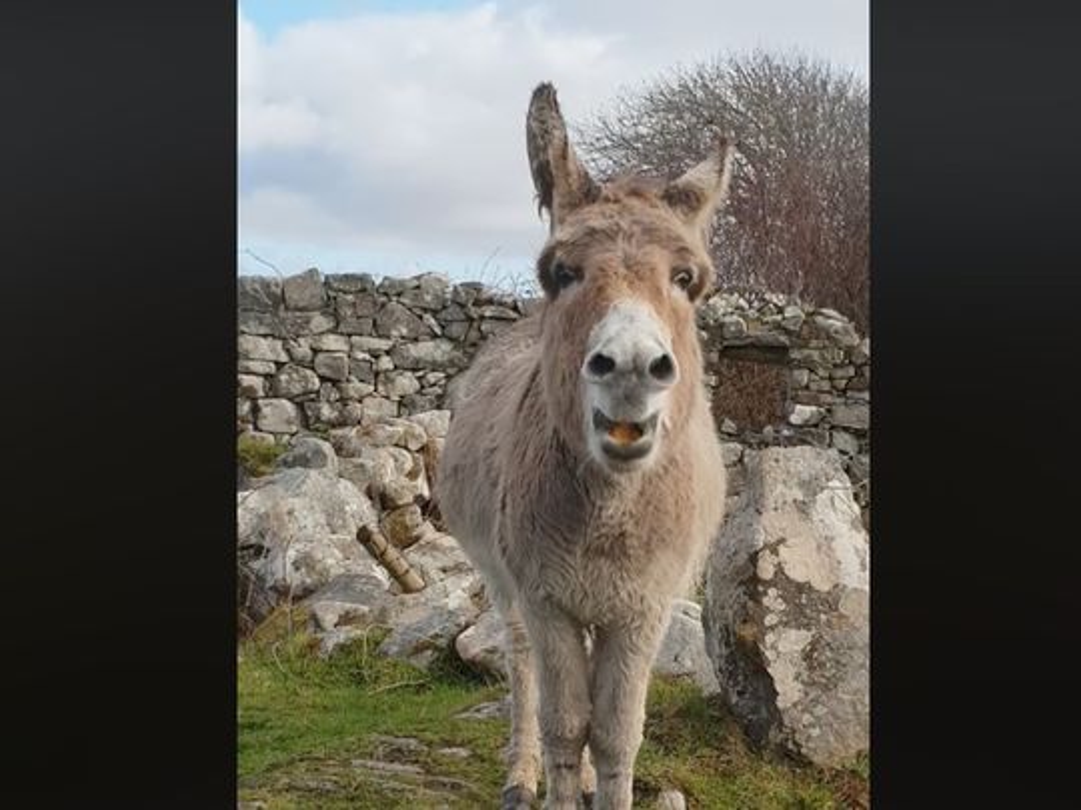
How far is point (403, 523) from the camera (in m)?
4.180
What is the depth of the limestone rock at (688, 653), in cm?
369.6
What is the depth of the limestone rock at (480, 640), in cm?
376.8
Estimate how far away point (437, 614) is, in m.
3.895
